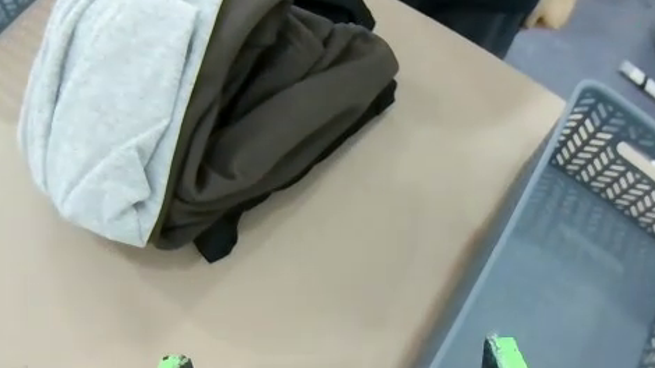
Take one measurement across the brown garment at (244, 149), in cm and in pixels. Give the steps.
Actual size ≈ 19.6 cm
Opposite edges: (193, 239), (320, 17)
Size in the image = √((320 − 193)² + (239 − 17)²) = 256 px
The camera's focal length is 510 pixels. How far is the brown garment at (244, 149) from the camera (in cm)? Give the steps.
Distance = focal length × actual size / size in the image = 510 × 19.6 / 256 = 39.0 cm
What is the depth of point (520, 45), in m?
1.716
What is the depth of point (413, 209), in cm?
46.9
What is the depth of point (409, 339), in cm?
42.9
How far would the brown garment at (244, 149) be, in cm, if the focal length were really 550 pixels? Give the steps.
Distance = focal length × actual size / size in the image = 550 × 19.6 / 256 = 42.1 cm
